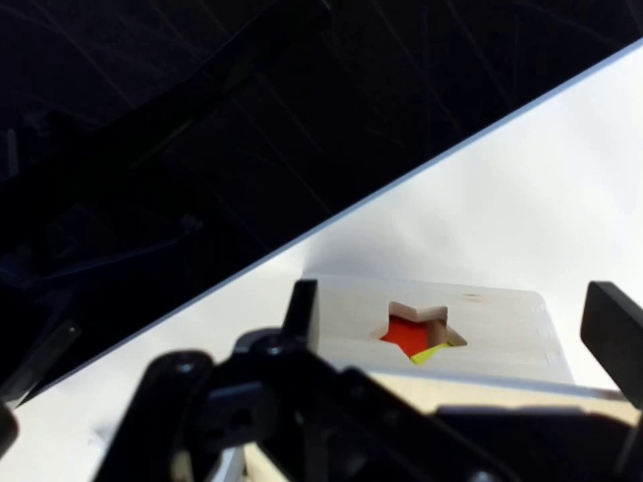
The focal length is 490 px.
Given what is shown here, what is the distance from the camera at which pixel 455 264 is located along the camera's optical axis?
0.895 feet

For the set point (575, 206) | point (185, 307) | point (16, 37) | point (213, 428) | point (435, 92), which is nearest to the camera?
point (213, 428)

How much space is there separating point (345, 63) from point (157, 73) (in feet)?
1.28

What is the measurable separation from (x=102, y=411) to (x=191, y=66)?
0.79m

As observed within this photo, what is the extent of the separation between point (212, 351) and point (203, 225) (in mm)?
864

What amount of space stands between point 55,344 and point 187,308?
162 millimetres

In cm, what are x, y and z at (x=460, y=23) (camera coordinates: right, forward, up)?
(25.2, 87.4, 39.4)

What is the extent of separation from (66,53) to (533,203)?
1.08 metres

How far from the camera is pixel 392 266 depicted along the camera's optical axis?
0.28 metres

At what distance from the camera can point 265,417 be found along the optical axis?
0.383 ft

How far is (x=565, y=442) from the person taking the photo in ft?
0.28

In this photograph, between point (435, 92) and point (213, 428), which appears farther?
point (435, 92)

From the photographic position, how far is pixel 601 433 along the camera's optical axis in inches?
3.40

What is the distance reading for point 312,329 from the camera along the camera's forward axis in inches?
5.28

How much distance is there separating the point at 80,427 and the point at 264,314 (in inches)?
8.21

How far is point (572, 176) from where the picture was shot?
0.774 ft

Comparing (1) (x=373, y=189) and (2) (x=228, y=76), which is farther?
(1) (x=373, y=189)

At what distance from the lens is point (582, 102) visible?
217mm

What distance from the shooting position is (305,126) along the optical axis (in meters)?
1.03

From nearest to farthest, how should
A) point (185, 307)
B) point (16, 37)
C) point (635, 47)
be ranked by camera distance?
point (635, 47)
point (185, 307)
point (16, 37)

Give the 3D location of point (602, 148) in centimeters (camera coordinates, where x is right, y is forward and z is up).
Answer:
(13.5, 22.6, 4.5)

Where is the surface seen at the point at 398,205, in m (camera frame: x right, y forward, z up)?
(0.041, 0.260, 0.019)
